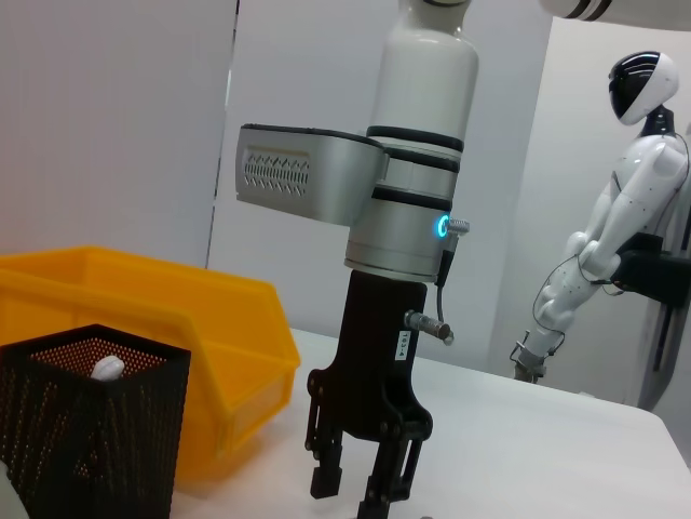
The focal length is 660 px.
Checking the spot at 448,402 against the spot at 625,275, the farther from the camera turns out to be the spot at 625,275.
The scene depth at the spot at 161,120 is 29.5 inches.
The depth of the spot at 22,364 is 13.1 inches.
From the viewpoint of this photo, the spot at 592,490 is 21.0 inches away.
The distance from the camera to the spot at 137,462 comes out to 13.9 inches.
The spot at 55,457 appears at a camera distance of 13.0 inches.
